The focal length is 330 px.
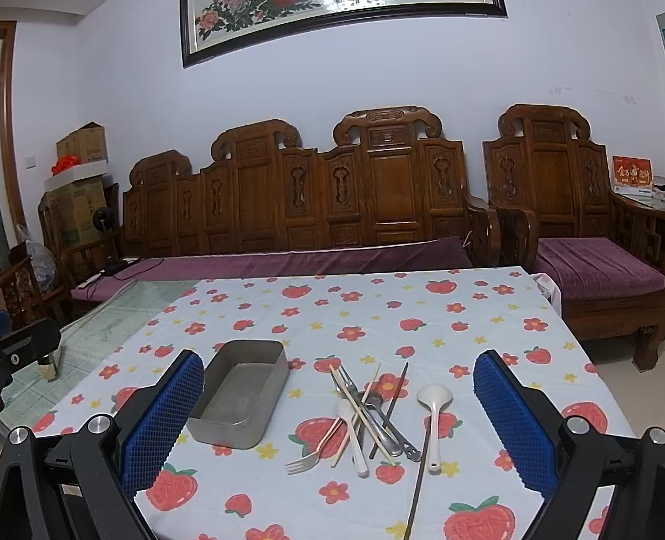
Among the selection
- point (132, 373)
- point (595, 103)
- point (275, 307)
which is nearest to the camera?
point (132, 373)

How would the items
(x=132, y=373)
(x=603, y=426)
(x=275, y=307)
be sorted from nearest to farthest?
(x=603, y=426)
(x=132, y=373)
(x=275, y=307)

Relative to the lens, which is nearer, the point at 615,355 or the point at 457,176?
the point at 615,355

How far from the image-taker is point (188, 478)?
366mm

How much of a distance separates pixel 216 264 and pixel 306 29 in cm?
132.0

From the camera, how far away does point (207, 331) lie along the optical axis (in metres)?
0.760

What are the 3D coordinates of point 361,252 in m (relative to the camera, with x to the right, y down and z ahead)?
(0.131, -0.080, 1.523)

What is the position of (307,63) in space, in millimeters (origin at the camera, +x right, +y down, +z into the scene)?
(-133, -1057, 1477)

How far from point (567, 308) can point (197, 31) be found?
2.292 m

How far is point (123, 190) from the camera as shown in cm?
199.0

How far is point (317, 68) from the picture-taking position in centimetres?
147.7

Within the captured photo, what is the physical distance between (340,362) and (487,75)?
149.6cm

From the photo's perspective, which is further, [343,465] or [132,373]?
[132,373]

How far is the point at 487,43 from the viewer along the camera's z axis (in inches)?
47.84

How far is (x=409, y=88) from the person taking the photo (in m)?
1.419

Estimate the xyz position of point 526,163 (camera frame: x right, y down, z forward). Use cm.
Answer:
(93.8, -50.9, 135.4)

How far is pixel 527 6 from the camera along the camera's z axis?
104.7cm

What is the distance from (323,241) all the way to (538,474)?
1605 mm

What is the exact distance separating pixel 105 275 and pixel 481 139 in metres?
2.191

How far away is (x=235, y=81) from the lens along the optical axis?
1.588 meters

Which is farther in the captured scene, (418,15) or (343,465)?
(418,15)

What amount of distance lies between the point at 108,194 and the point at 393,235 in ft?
6.543

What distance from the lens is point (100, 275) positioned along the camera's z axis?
1.645 meters
